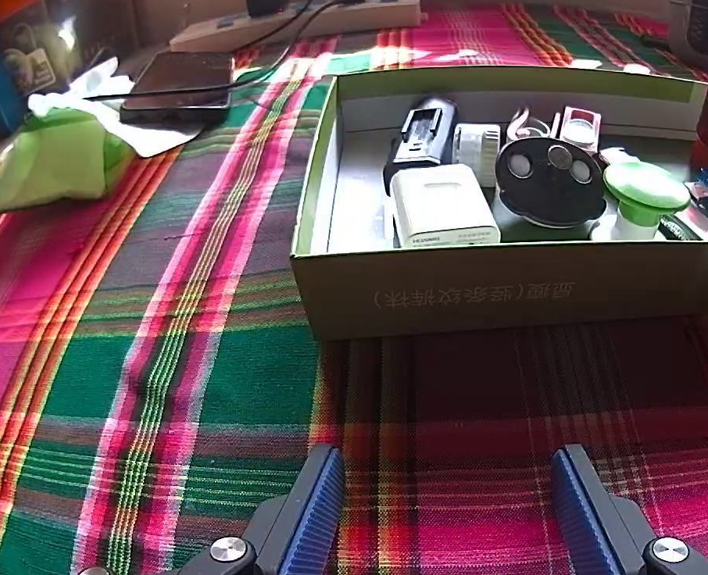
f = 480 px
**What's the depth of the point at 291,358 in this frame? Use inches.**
6.1in.

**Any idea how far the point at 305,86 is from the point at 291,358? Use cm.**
22.8cm or so.

